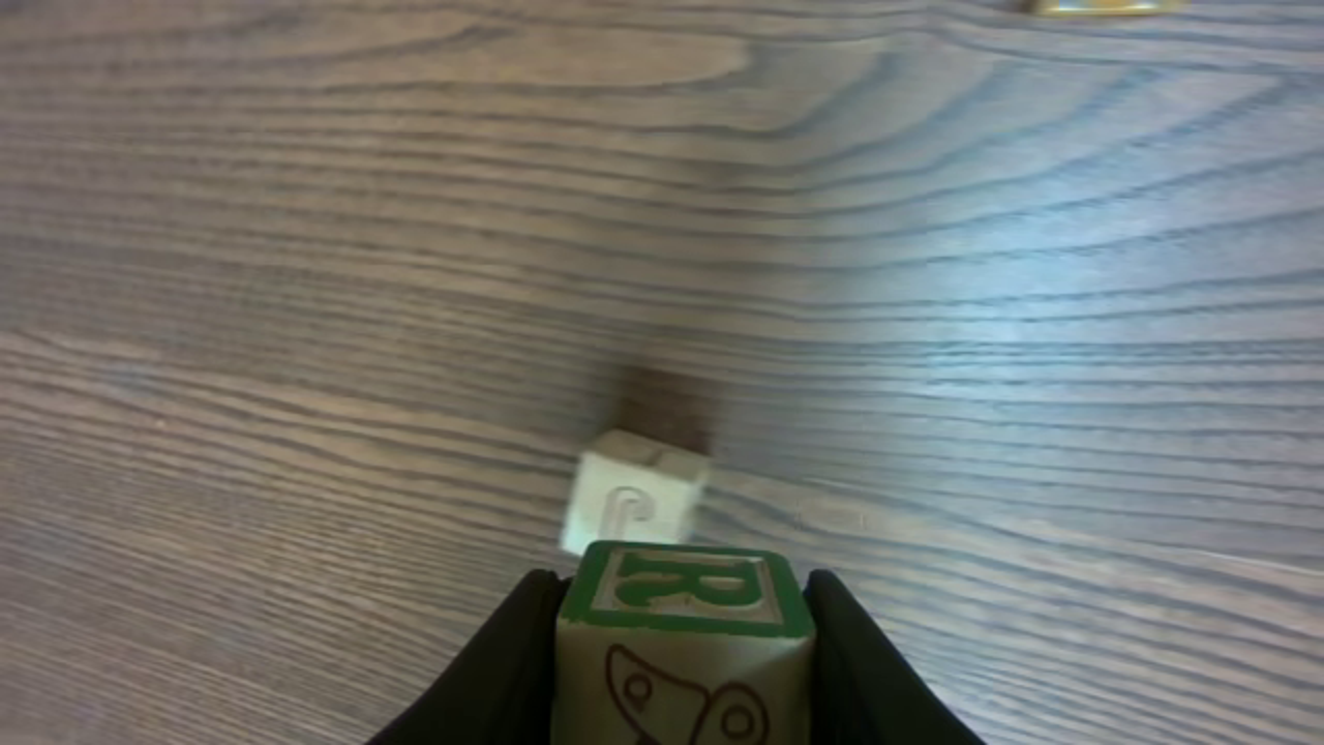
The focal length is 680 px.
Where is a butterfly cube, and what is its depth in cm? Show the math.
Location: (683, 621)
Opposite edges: (557, 643), (811, 643)
Apparent size = 811 - 557 = 254 px
Real size: about 2.8 cm
Depth = focal length * real size / apparent size = 680 * 2.8 / 254 = 7.5 cm
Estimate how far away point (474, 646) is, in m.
0.071
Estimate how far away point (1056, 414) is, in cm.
17.9
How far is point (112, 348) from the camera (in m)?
0.244
